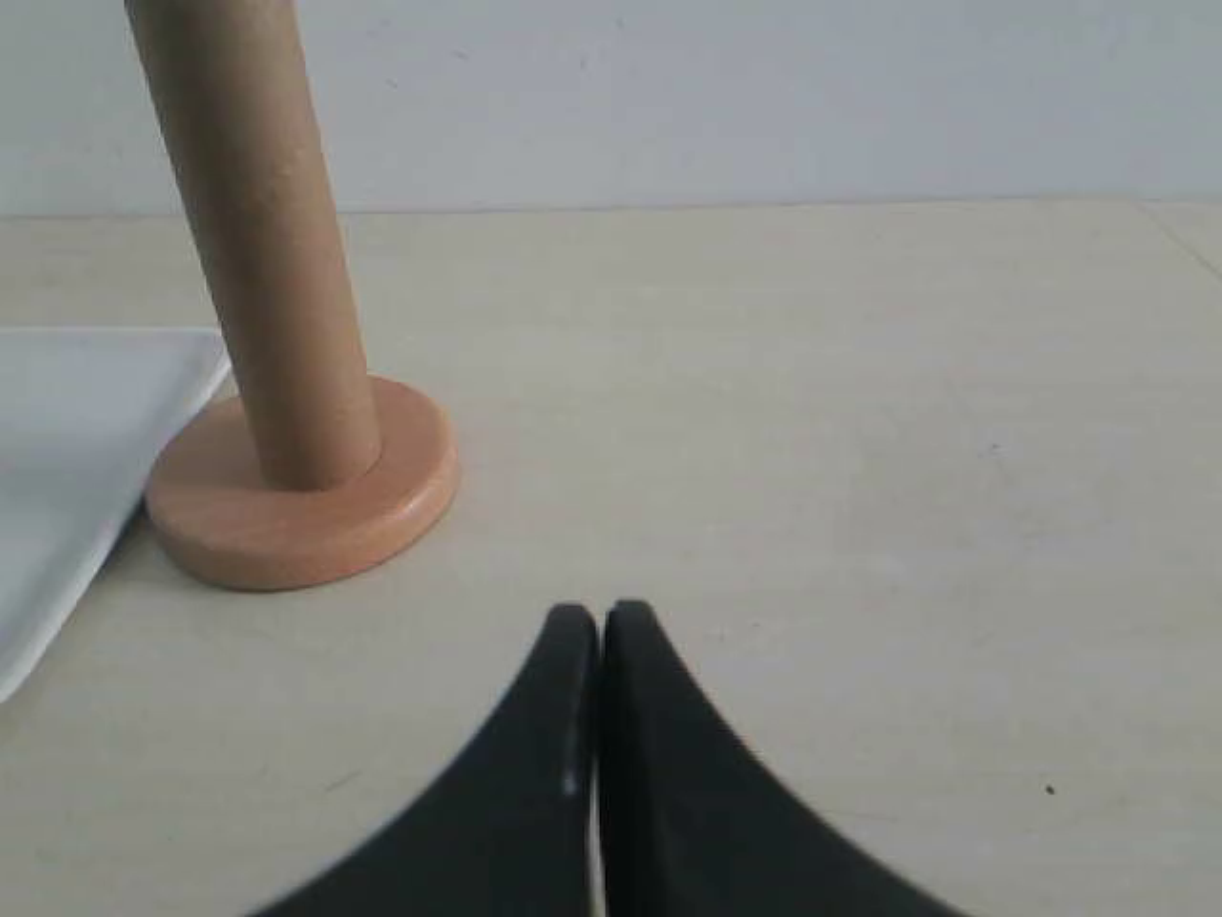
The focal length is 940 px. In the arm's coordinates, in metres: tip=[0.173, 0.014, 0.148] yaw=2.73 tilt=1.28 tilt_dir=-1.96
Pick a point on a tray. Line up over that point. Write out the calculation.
Tray: at (67, 449)
Going straight down, the gripper lands: below the image
Error right in the image ≈ -0.261 m
Error up in the image ≈ 0.270 m
Image right, in the arm's axes = (cos(yaw), sin(yaw)) = (cos(2.73), sin(2.73)) = (-0.916, 0.400)
Image up, in the arm's axes = (-sin(yaw), cos(yaw)) = (-0.400, -0.916)
Move = error right × image right + error up × image up = -0.261 × (-0.916, 0.400) + 0.270 × (-0.400, -0.916) = (0.131, -0.352) m
Goal = tip + move = (0.173, 0.014) + (0.131, -0.352) = (0.304, -0.338) m
Distance to move = √(0.131² + (-0.352)²) = 0.376 m
Lined up already (within 0.02 m)? 0.376 ≥ 0.02, so no
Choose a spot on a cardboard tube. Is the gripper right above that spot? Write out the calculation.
Cardboard tube: at (258, 251)
Going straight down, the gripper lands: below the image
Error right in the image ≈ -0.122 m
Error up in the image ≈ 0.219 m
Image right, in the arm's axes = (cos(yaw), sin(yaw)) = (cos(2.73), sin(2.73)) = (-0.916, 0.400)
Image up, in the arm's axes = (-sin(yaw), cos(yaw)) = (-0.400, -0.916)
Move = error right × image right + error up × image up = -0.122 × (-0.916, 0.400) + 0.219 × (-0.400, -0.916) = (0.024, -0.249) m
Goal = tip + move = (0.173, 0.014) + (0.024, -0.249) = (0.197, -0.235) m
Distance to move = √(0.024² + (-0.249)²) = 0.250 m
Lined up (within 0.02 m)? 0.250 ≥ 0.02, so no
